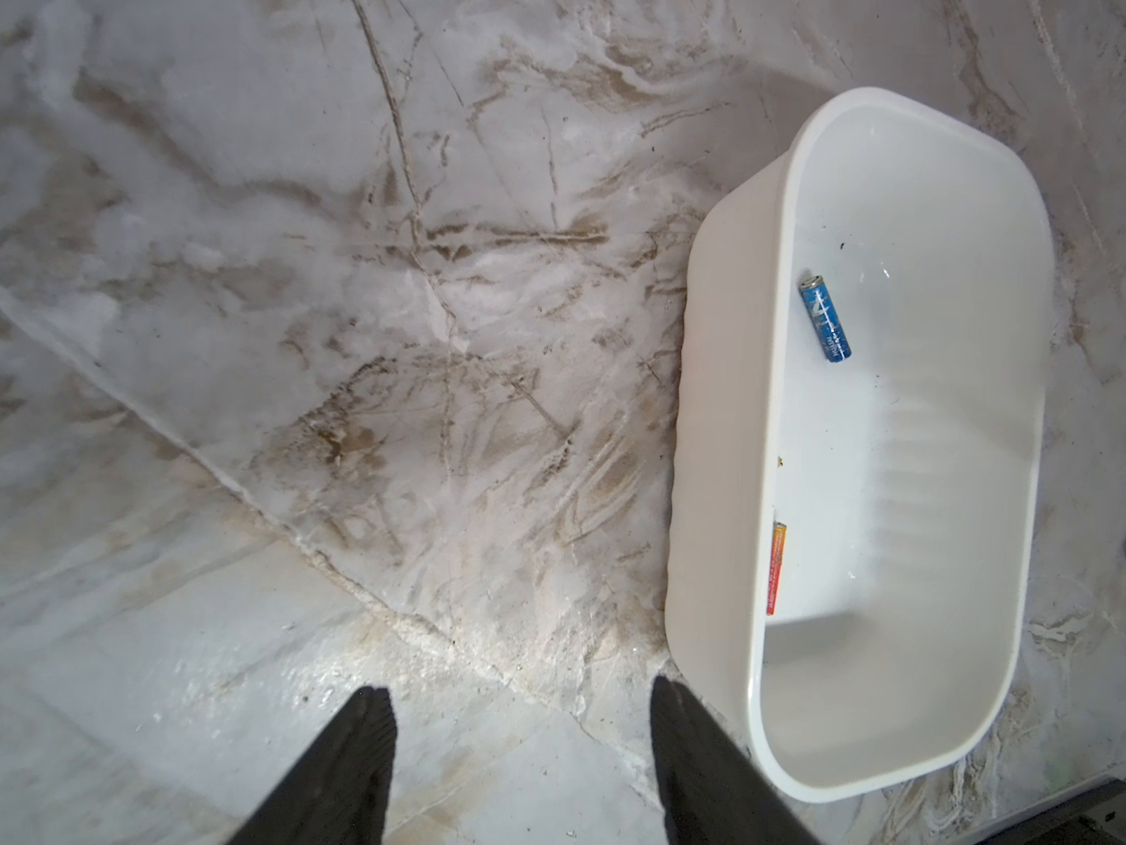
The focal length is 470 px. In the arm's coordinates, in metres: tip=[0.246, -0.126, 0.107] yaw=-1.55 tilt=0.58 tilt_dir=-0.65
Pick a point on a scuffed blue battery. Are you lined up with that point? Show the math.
Scuffed blue battery: at (815, 294)
Spot straight below the gripper: (429, 572)
Gap right in the image ≈ 0.192 m
Gap up in the image ≈ 0.114 m
Image right, in the arm's axes = (cos(yaw), sin(yaw)) = (cos(-1.55), sin(-1.55)) = (0.021, -1.000)
Image up, in the arm's axes = (-sin(yaw), cos(yaw)) = (1.000, 0.021)
Move = gap right × image right + gap up × image up = 0.192 × (0.021, -1.000) + 0.114 × (1.000, 0.021) = (0.118, -0.190) m
Target = tip + move = (0.246, -0.126) + (0.118, -0.190) = (0.364, -0.316) m
Length of the move = √(0.118² + (-0.190)²) = 0.224 m
Lined up (within 0.02 m)? 0.224 ≥ 0.02, so no
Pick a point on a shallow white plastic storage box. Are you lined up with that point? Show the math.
Shallow white plastic storage box: at (880, 450)
Spot straight below the gripper: (429, 572)
Gap right in the image ≈ 0.247 m
Gap up in the image ≈ 0.040 m
Image right, in the arm's axes = (cos(yaw), sin(yaw)) = (cos(-1.55), sin(-1.55)) = (0.021, -1.000)
Image up, in the arm's axes = (-sin(yaw), cos(yaw)) = (1.000, 0.021)
Move = gap right × image right + gap up × image up = 0.247 × (0.021, -1.000) + 0.040 × (1.000, 0.021) = (0.045, -0.246) m
Target = tip + move = (0.246, -0.126) + (0.045, -0.246) = (0.291, -0.372) m
Length of the move = √(0.045² + (-0.246)²) = 0.250 m
Lined up (within 0.02 m)? 0.250 ≥ 0.02, so no
